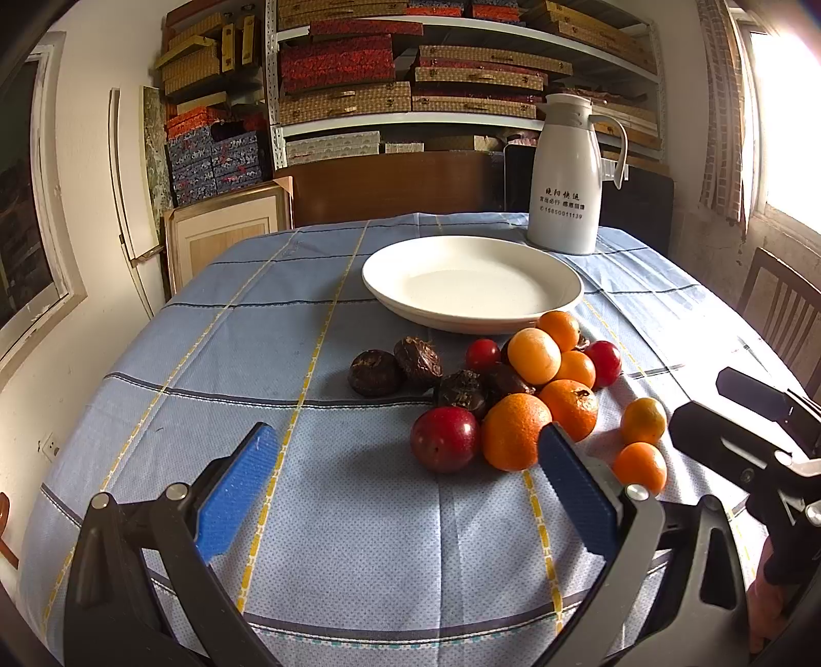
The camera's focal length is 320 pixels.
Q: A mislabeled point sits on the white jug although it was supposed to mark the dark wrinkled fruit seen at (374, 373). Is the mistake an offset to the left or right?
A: right
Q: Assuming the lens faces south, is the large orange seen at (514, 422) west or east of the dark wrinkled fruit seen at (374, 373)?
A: west
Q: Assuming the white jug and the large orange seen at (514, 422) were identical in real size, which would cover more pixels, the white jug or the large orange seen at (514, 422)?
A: the large orange
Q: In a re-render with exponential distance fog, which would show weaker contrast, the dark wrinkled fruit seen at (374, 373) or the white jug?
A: the white jug
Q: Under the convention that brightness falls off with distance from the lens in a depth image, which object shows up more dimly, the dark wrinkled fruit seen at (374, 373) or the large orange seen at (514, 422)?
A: the dark wrinkled fruit
